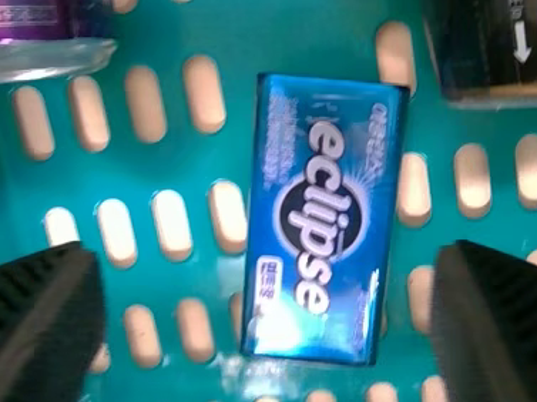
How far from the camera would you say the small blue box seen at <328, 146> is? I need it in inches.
Approx. 6in.
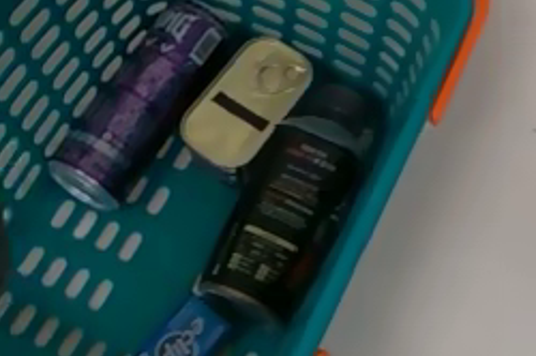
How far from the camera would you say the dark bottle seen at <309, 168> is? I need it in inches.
Approx. 21in.
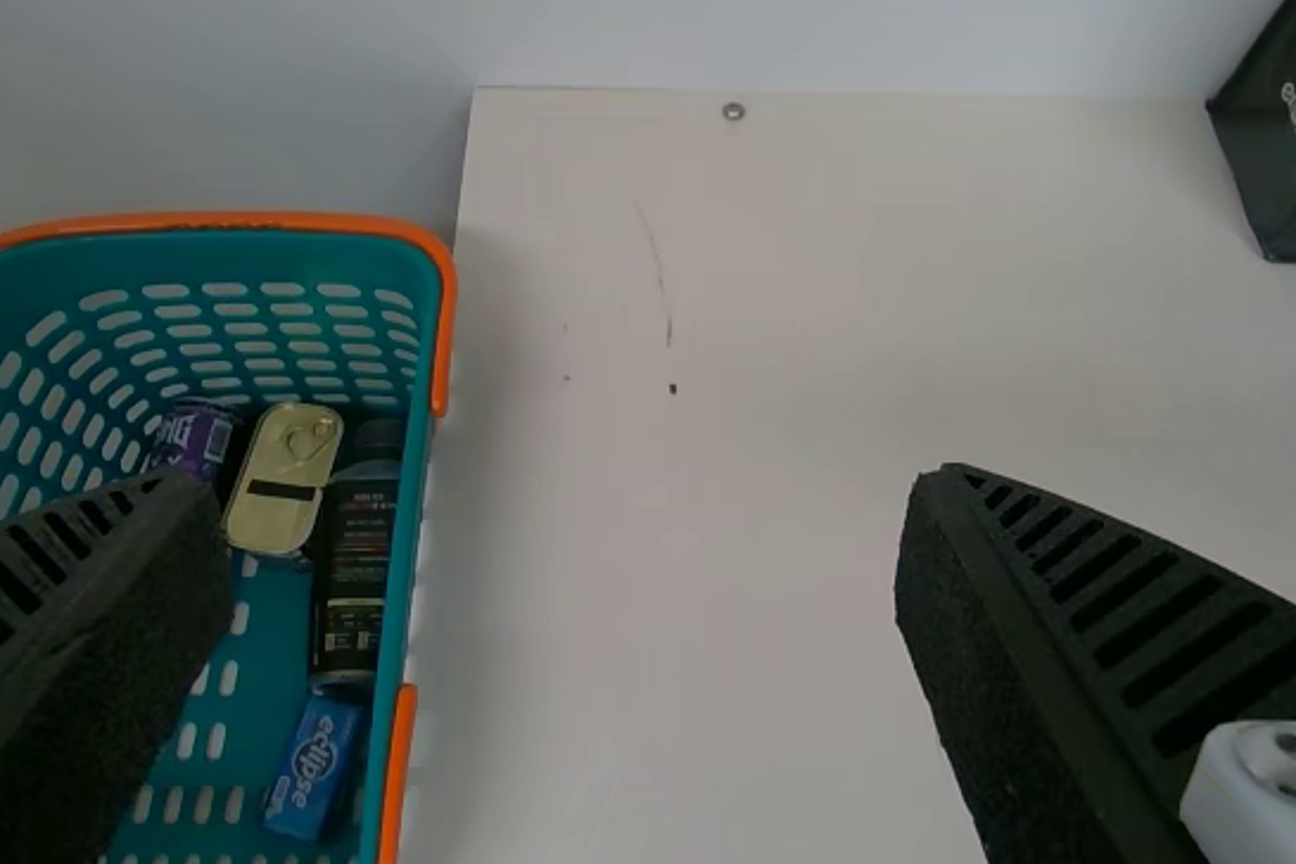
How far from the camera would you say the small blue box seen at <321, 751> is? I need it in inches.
Approx. 21in.
